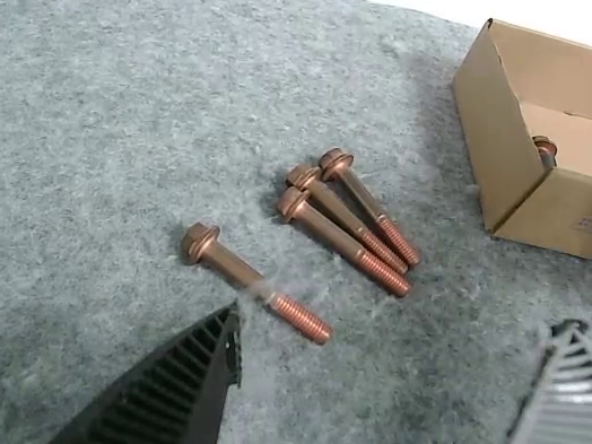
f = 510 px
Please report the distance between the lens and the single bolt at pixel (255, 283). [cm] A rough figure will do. About 22 cm
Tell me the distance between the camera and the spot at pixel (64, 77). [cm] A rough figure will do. About 28 cm
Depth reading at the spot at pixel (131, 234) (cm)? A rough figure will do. About 23 cm
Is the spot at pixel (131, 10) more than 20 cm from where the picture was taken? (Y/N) Y
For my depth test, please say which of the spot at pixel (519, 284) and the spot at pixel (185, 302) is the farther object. The spot at pixel (519, 284)
